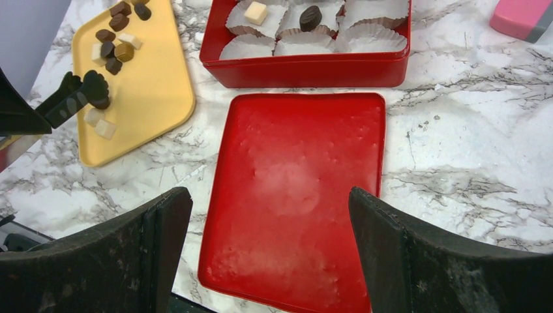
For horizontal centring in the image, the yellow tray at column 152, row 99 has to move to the right.
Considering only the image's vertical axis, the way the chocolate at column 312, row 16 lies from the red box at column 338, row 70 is up.
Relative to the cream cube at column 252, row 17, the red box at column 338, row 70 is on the right in the image.
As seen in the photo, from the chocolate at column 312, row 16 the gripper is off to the left.
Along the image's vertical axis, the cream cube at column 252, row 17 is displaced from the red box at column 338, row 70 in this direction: up.
